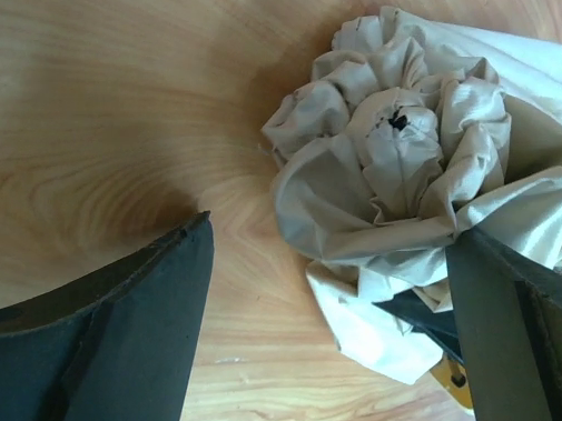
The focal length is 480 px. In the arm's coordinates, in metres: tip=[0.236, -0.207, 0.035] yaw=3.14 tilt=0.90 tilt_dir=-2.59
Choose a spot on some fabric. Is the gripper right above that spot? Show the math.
Fabric: at (444, 136)
Where the gripper would land: (329, 225)
Error right in the picture ≈ 0.025 m
Error up in the picture ≈ 0.029 m
Picture right, in the arm's axes = (cos(yaw), sin(yaw)) = (cos(3.14), sin(3.14)) = (-1.000, 0.002)
Picture up, in the arm's axes = (-sin(yaw), cos(yaw)) = (-0.002, -1.000)
Move = error right × picture right + error up × picture up = 0.025 × (-1.000, 0.002) + 0.029 × (-0.002, -1.000) = (-0.025, -0.029) m
Target = tip + move = (0.236, -0.207) + (-0.025, -0.029) = (0.211, -0.236) m
Distance to move = √((-0.025)² + (-0.029)²) = 0.038 m
Lined up (within 0.02 m)? 0.038 ≥ 0.02, so no
